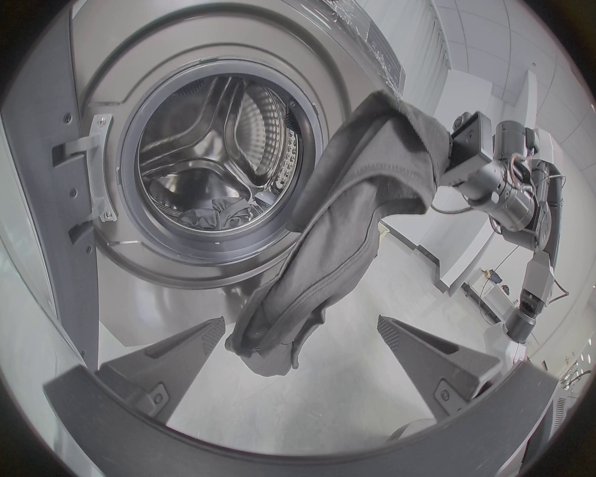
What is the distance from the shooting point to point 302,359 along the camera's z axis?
0.46 meters

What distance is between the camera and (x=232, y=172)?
478 mm

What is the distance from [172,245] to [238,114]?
39.8cm

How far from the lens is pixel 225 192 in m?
0.52

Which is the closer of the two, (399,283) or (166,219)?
(166,219)

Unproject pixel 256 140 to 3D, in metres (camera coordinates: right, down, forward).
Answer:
(-0.137, -0.319, 0.469)

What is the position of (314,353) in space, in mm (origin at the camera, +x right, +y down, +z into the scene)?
(55, 403, 486)

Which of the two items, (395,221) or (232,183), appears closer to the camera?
(232,183)

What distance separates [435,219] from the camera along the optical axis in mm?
1852

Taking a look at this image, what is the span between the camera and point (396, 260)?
4.895 ft

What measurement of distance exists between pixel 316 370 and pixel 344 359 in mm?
125

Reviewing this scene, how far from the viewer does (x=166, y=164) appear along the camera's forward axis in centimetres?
34.2

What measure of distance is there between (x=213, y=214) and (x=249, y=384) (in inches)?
19.03

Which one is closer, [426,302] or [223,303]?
[223,303]

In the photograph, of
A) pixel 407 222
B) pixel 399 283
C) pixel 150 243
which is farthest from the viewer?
pixel 407 222

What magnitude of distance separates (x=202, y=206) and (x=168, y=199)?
0.12 metres

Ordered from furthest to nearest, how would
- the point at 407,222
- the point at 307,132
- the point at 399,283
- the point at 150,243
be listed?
1. the point at 407,222
2. the point at 399,283
3. the point at 307,132
4. the point at 150,243

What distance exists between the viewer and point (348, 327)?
24.76 inches

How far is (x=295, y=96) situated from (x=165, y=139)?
1.207 feet

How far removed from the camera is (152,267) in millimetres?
217

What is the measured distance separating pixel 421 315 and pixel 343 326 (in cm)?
71.0

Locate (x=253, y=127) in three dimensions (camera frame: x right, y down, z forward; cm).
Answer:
(-14.0, -34.6, 43.2)

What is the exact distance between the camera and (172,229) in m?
0.25
